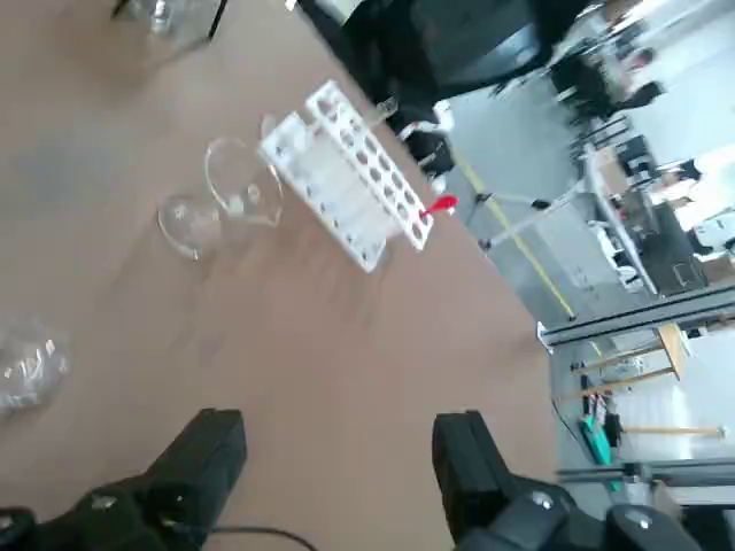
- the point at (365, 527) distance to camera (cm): 47.8
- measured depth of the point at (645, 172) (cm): 233.1
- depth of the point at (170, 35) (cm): 49.5
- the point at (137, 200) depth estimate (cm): 40.4
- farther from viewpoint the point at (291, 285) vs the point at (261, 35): point at (261, 35)
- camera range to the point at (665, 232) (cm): 246.1
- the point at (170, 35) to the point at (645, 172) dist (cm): 250.6
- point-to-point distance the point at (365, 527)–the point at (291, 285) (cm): 27.8
